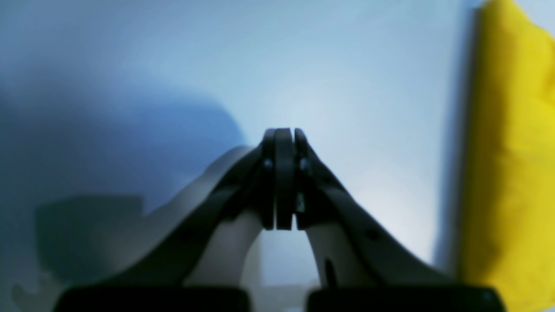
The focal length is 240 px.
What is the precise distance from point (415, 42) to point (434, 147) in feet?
0.257

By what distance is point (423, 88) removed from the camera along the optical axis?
6.72 inches

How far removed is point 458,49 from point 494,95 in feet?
0.142

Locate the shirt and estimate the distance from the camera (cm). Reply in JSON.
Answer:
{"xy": [511, 151], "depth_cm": 16.6}

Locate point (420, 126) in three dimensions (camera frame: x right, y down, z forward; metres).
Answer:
(0.099, -0.023, 0.168)

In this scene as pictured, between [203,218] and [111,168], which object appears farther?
[111,168]

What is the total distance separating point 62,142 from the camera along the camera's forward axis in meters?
0.131

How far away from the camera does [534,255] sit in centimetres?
16.6

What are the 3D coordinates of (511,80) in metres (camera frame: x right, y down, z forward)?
(0.168, -0.057, 0.169)

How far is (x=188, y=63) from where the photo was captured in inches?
5.64

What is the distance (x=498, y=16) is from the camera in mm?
174

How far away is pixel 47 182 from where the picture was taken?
5.07 inches

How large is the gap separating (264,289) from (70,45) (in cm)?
18.3

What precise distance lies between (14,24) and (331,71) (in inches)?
7.42

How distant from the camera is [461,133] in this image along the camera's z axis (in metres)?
0.173

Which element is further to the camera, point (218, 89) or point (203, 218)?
point (218, 89)

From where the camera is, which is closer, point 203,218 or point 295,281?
point 203,218

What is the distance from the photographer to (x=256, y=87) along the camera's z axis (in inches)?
5.88
